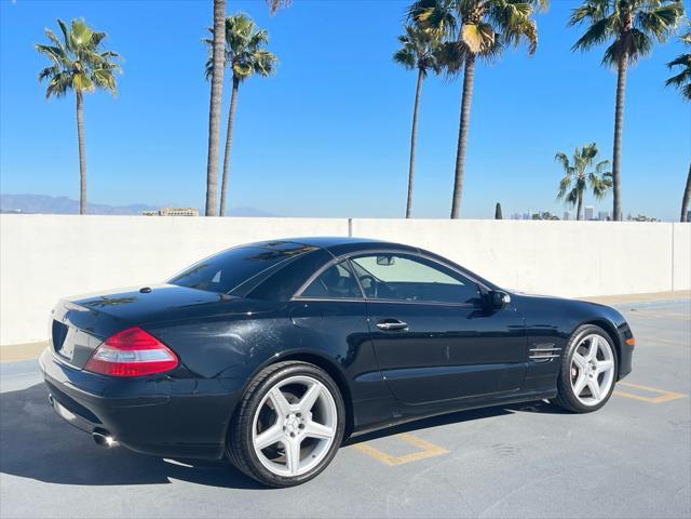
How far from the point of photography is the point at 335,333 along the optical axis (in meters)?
3.80

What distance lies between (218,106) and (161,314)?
1022cm

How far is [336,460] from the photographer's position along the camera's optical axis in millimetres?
4152

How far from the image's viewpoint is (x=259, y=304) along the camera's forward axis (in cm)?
370

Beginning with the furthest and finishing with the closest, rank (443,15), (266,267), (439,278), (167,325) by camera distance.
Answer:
(443,15) > (439,278) > (266,267) > (167,325)

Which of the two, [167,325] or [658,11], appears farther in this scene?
[658,11]

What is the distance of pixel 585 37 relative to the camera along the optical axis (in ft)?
65.4

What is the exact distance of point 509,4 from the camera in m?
16.3

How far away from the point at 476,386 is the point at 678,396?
270cm

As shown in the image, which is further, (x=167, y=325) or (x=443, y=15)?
(x=443, y=15)

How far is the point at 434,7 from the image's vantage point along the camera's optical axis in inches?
669

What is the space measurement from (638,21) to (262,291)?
20097 mm

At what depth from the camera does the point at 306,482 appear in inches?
147

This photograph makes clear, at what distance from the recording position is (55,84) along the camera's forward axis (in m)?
26.8

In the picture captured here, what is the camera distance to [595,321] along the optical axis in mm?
5199

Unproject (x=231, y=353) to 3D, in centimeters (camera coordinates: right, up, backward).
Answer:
(-64, -52, -344)

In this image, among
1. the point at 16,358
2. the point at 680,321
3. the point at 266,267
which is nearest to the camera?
the point at 266,267

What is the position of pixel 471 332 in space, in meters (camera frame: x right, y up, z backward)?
(0.91, -0.53, -4.42)

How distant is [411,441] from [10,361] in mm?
4898

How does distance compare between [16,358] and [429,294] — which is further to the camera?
[16,358]

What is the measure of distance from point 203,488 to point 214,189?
10381 millimetres

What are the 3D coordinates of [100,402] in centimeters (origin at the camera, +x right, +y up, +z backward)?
(-130, -76, -326)

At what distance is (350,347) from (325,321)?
231mm
